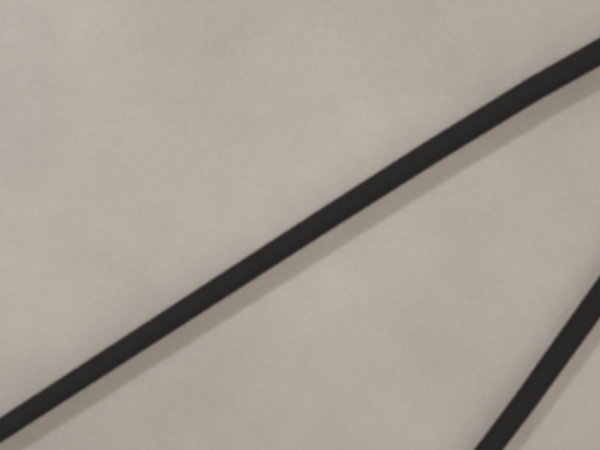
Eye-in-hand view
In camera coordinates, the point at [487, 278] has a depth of 12cm.
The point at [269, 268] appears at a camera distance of 11cm.
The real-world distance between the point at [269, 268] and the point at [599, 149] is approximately 6cm.
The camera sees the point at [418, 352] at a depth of 12cm.
